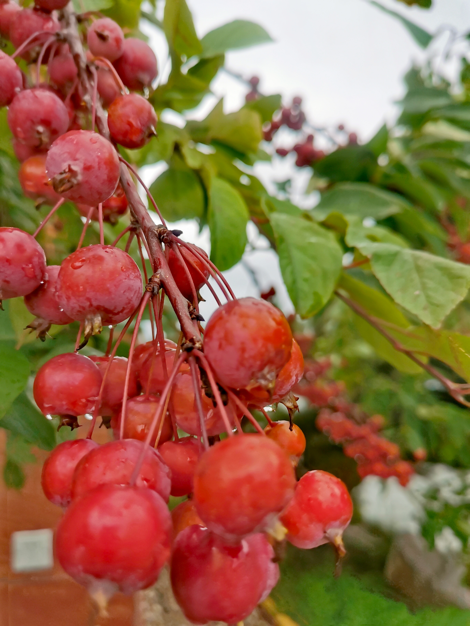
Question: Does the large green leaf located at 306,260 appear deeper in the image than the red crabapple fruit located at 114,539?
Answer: Yes

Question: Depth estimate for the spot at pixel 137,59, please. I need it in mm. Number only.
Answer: 214

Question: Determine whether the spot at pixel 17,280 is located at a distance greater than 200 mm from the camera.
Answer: No

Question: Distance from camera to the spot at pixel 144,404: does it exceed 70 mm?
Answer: Yes

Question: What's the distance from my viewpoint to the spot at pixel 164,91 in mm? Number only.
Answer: 285

